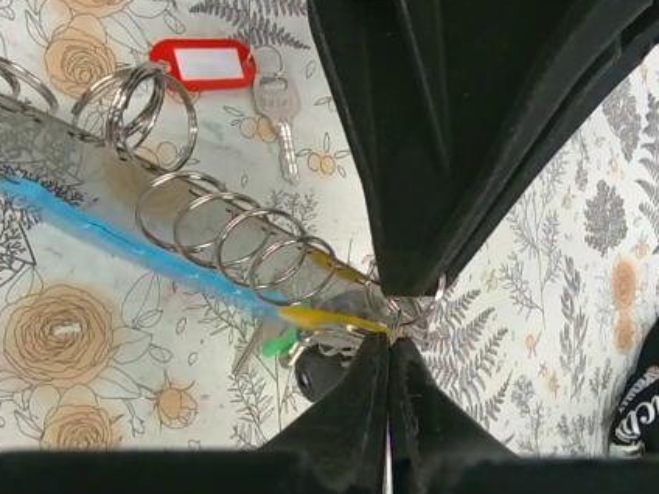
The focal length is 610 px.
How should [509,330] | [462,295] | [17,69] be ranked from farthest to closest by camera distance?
[509,330] → [462,295] → [17,69]

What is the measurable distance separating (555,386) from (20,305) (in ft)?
1.11

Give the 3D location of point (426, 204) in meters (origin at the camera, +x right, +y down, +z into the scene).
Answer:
(0.022, -0.010, 0.138)

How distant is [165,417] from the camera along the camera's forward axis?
0.865 ft

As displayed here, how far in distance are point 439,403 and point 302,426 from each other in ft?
0.08

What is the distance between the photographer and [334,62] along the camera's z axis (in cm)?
14.1

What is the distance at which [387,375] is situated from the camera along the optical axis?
0.11 m

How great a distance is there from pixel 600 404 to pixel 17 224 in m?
0.41

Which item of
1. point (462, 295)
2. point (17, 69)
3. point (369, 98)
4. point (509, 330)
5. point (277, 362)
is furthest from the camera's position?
point (509, 330)

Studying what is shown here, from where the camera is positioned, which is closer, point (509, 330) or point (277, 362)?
point (277, 362)

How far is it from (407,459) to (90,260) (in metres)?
0.20

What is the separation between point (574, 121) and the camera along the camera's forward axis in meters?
0.13

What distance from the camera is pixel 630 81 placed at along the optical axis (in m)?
0.48

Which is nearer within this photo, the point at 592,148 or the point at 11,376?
the point at 11,376

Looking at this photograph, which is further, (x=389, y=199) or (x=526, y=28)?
(x=389, y=199)

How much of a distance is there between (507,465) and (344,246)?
0.28 metres

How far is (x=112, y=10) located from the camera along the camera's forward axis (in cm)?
25.7

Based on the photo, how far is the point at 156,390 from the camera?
262mm

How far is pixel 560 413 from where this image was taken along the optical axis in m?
0.42

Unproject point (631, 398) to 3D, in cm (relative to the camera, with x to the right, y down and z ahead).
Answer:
(23.4, 11.7, 44.5)

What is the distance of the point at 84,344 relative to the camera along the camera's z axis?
0.25 metres

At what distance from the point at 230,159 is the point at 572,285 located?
0.902 feet

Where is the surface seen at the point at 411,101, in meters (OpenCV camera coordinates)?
(0.018, -0.032, 0.136)
